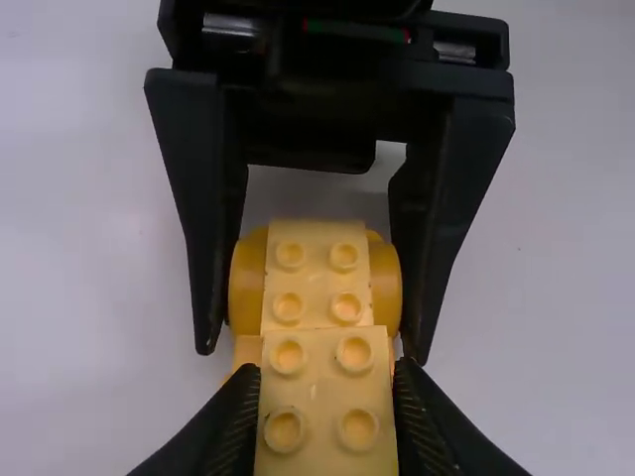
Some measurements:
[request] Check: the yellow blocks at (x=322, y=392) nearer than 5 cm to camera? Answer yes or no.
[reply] no
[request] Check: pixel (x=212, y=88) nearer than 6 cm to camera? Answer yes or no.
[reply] no
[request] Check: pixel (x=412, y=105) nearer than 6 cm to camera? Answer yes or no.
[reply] no
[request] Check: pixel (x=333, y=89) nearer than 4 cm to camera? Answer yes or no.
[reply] no
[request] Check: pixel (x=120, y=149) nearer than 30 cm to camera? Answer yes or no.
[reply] yes
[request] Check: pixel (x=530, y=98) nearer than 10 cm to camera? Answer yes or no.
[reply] no
